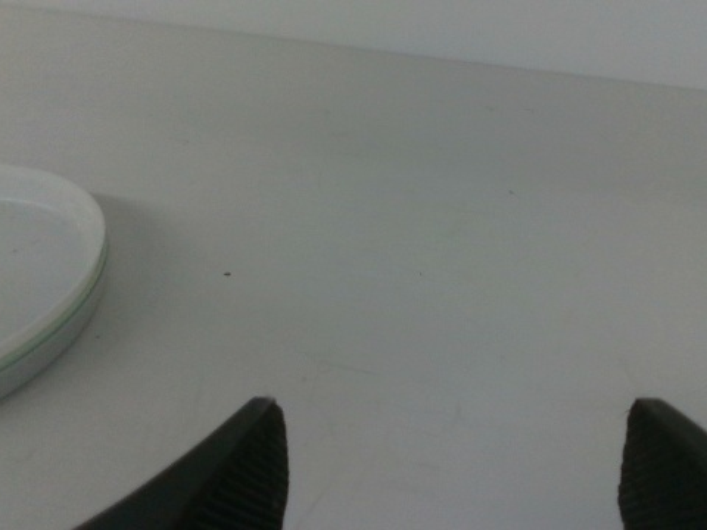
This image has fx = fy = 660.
Measured along the approach axis, the fingertips are short of the white bowl at <30, 233> by 9.5 inches.
To line the gripper up with the white bowl at <30, 233>, it needs to move 8.6 inches left.
